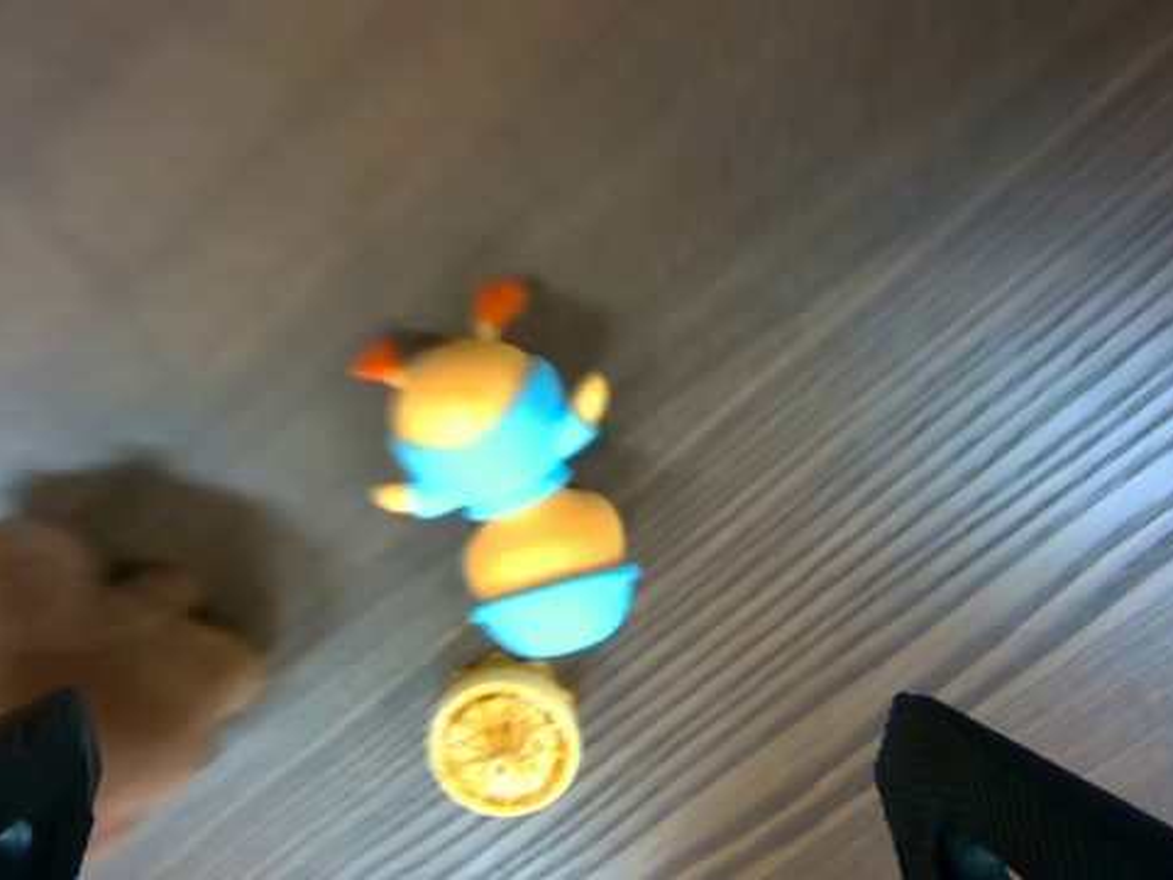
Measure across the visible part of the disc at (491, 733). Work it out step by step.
True size ≈ 5.2 cm
Edges: (434, 717), (580, 758)
Size in the image = √((580 − 434)² + (758 − 717)²) = 152 px
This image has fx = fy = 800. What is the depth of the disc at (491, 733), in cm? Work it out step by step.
Depth = focal length × true size / size in the image = 800 × 5.2 / 152 = 27.4 cm
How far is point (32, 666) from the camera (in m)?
0.226
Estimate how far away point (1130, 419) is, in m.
0.265
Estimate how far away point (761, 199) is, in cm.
26.5
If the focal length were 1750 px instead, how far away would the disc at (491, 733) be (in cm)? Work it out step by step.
Depth = focal length × true size / size in the image = 1750 × 5.2 / 152 = 59.9 cm
